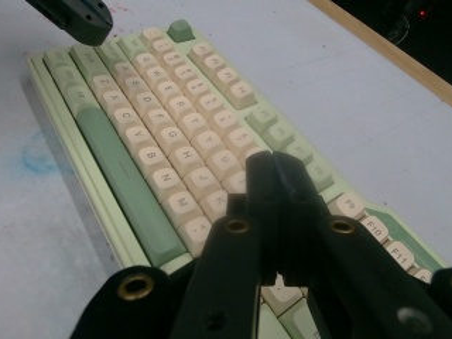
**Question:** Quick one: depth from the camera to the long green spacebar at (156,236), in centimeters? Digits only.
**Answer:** 15.6

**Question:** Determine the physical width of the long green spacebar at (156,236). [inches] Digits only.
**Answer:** 0.7

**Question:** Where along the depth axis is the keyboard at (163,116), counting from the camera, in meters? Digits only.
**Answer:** 0.206

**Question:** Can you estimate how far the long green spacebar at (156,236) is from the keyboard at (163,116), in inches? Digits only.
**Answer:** 3.4

